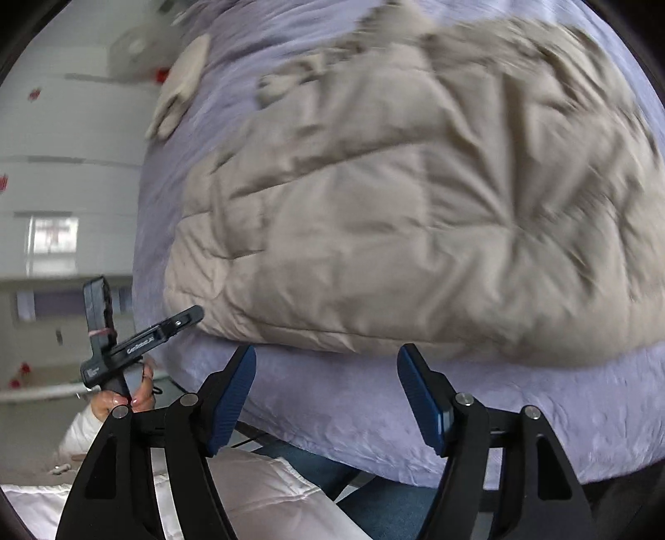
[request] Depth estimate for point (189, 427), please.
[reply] 0.064 m
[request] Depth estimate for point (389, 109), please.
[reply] 0.185 m
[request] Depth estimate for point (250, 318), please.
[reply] 0.289 m
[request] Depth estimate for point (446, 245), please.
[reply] 0.174 m
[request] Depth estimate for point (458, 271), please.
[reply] 0.168 m
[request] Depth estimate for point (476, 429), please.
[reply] 0.060 m
